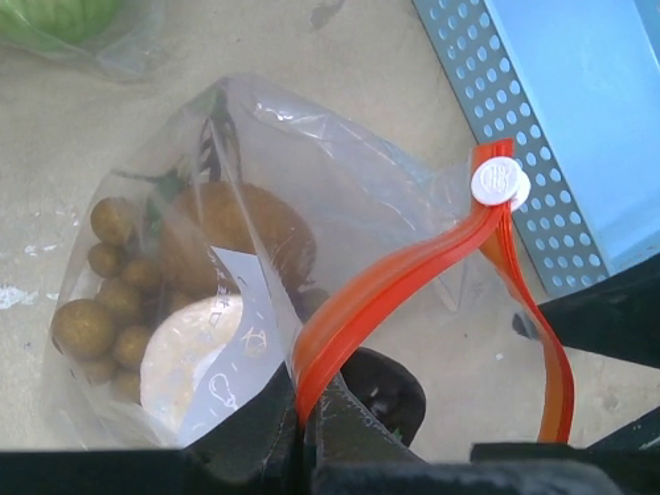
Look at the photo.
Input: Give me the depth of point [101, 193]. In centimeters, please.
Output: About 31.8cm.
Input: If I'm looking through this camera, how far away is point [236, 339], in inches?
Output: 8.1in, roughly.
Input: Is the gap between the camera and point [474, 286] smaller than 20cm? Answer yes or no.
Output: No
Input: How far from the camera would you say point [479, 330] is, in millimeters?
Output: Point [479, 330] sits about 374mm away.
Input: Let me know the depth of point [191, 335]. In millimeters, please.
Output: 209mm, roughly.
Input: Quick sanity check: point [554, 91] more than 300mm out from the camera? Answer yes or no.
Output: Yes
